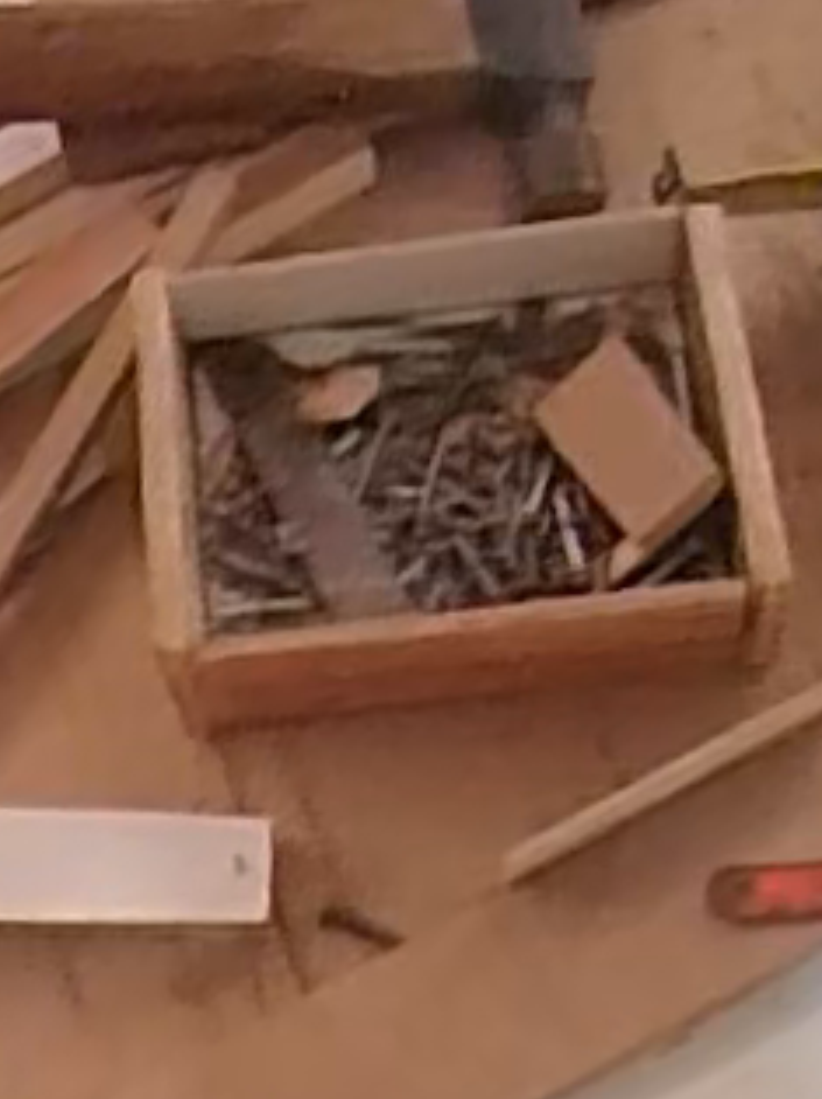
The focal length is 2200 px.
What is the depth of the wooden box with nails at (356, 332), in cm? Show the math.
Edges: (141, 508), (769, 430)
Real size ≈ 15.4 cm
Apparent size = √((769 − 141)² + (508 − 430)²) = 633 px
Depth = focal length × real size ÷ apparent size = 2200 × 15.4 ÷ 633 = 53.5 cm
